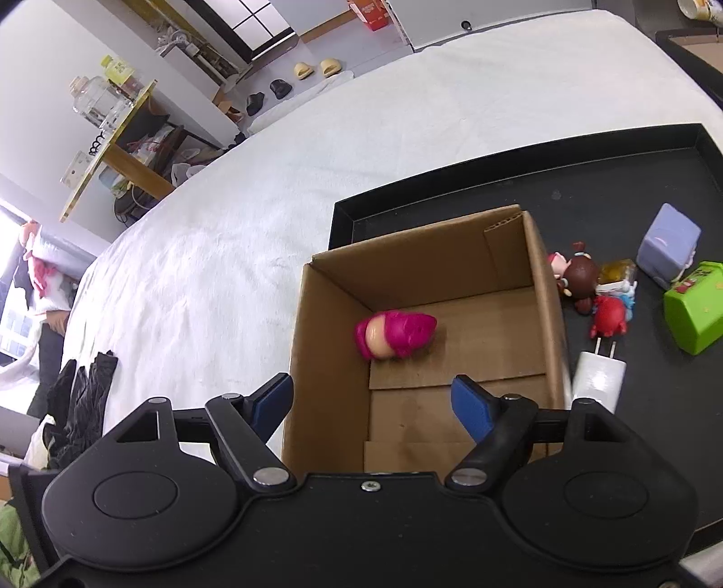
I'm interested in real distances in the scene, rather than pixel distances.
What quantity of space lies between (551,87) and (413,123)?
0.592 ft

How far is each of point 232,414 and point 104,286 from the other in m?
1.001

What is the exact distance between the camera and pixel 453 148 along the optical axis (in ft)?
1.095

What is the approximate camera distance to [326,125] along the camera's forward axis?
465mm

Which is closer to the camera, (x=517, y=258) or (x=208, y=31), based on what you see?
(x=517, y=258)

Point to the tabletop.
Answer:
(316, 158)

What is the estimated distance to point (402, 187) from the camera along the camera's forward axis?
0.304 meters

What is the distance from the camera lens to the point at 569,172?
249 mm

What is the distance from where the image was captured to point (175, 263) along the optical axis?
0.542 m

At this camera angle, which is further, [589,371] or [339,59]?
[339,59]

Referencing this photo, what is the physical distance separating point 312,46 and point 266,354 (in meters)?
2.319

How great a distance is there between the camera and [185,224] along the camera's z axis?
584 mm

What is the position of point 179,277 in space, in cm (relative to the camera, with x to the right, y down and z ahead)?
(-33.2, -3.8, 51.1)

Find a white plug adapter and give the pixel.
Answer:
[597, 378]

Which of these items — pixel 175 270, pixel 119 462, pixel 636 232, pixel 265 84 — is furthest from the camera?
pixel 265 84

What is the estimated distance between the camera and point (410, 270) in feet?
0.719

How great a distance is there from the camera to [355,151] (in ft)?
1.329

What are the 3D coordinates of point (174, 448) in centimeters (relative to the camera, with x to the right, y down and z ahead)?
(-4.4, 3.3, 6.0)

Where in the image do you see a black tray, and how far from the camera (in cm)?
(633,149), 21.6 cm

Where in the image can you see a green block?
(696, 308)

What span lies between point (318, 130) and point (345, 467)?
1.516 feet

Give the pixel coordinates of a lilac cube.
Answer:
(669,244)

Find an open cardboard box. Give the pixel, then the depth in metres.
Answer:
[452, 253], 0.201 metres
